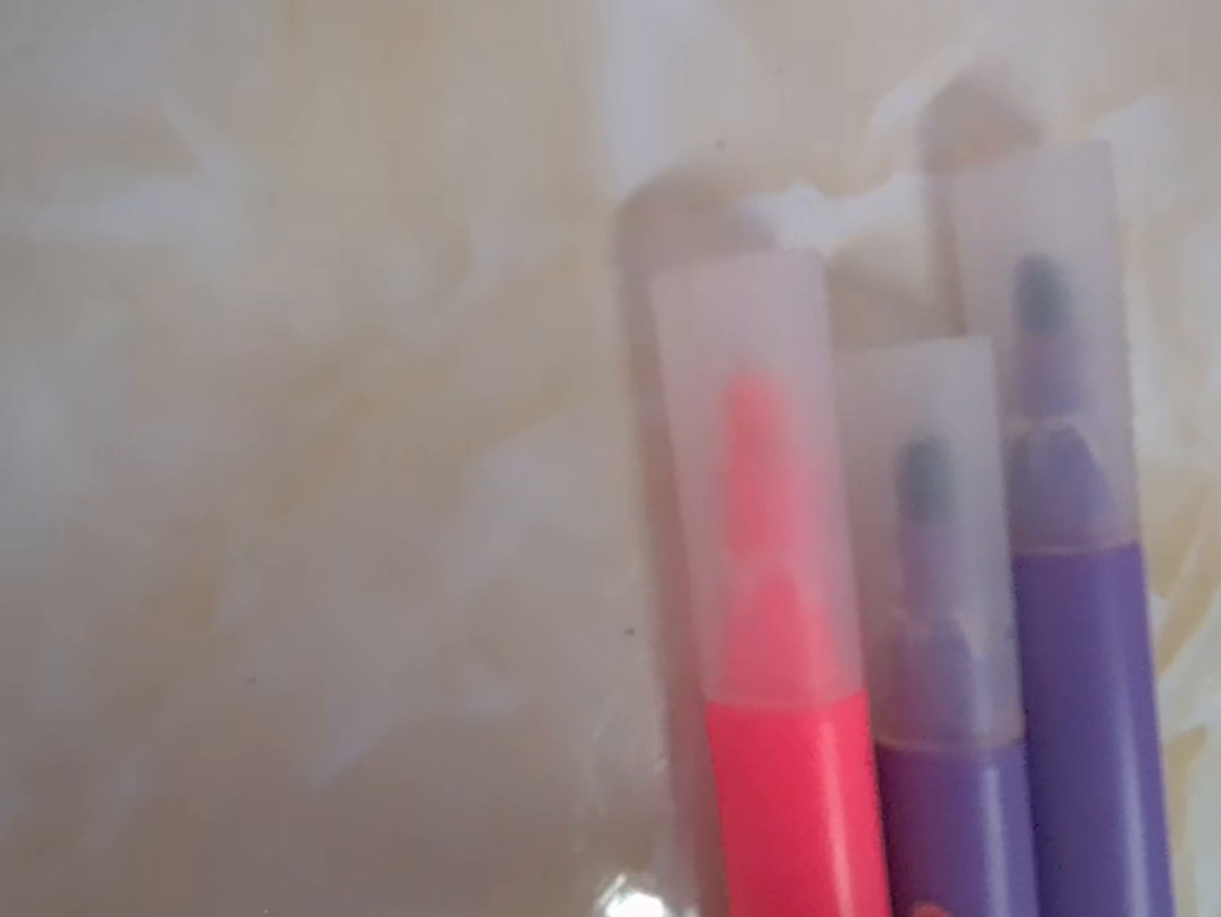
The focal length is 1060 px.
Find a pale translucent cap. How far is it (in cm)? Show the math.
Location: (756, 640)
Opposite edges: (678, 491), (841, 473)
Apparent span = sqrt((841 - 678)^2 + (491 - 473)^2) = 164 px
Real span: about 1.5 cm
Distance from the camera = focal length * real span / apparent span = 1060 * 1.5 / 164 = 9.7 cm
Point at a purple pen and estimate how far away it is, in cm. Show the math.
Location: (967, 679)
Opposite edges: (893, 915), (1036, 902)
Apparent span = sqrt((1036 - 893)^2 + (915 - 902)^2) = 144 px
Real span: about 1.4 cm
Distance from the camera = focal length * real span / apparent span = 1060 * 1.4 / 144 = 10.3 cm
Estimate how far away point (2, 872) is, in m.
0.080
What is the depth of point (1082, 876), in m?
0.105
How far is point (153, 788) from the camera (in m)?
0.084
